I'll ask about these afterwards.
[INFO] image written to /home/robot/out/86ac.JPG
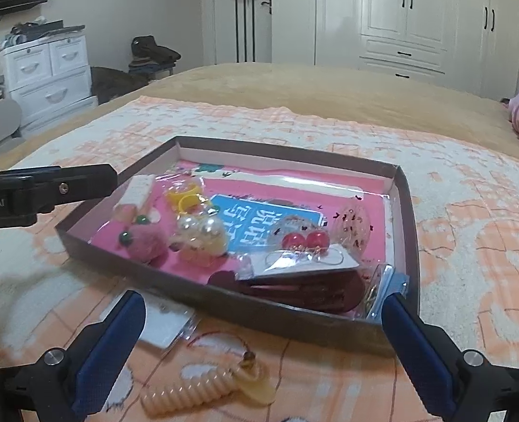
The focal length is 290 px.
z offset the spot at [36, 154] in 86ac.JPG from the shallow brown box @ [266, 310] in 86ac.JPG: 11.0 inches.
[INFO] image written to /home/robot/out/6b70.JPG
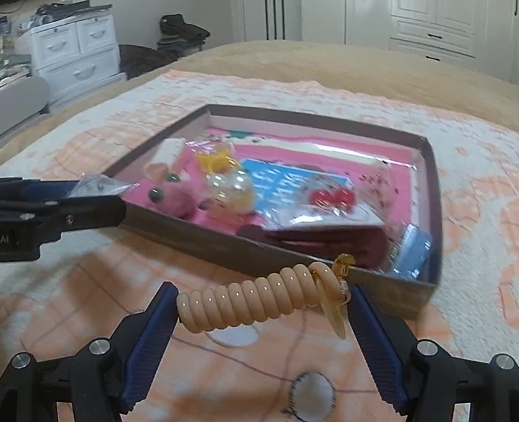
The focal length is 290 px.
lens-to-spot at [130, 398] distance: 2.3 inches.
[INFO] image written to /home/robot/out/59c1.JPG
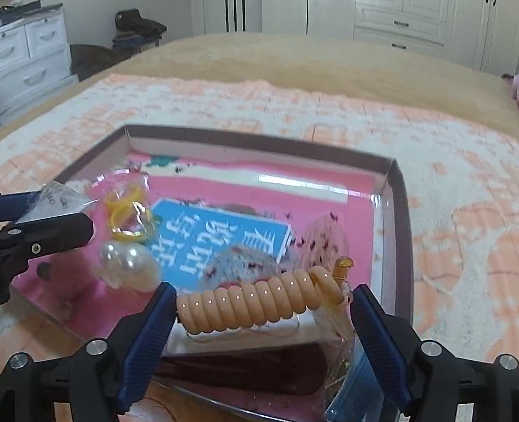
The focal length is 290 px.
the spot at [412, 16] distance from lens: 69.0 inches.
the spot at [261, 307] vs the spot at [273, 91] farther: The spot at [273, 91].
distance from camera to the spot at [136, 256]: 6.6 inches.
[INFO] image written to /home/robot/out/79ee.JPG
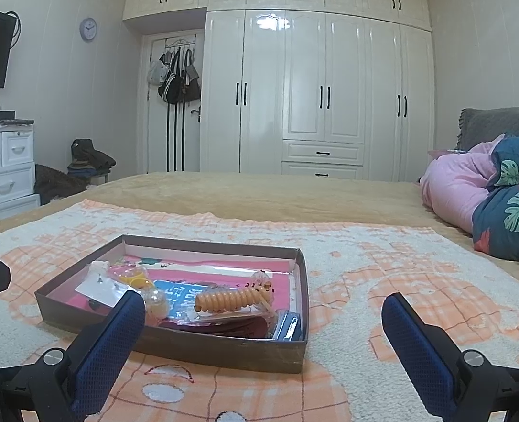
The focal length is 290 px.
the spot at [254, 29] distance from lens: 98.0 inches.
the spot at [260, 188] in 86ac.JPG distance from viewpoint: 13.5 inches.
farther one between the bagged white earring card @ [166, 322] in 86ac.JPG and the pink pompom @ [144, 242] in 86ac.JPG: The pink pompom.
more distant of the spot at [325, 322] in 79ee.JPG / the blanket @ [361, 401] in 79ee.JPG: The spot at [325, 322] in 79ee.JPG.
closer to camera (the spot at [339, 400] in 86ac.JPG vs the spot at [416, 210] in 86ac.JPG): The spot at [339, 400] in 86ac.JPG.
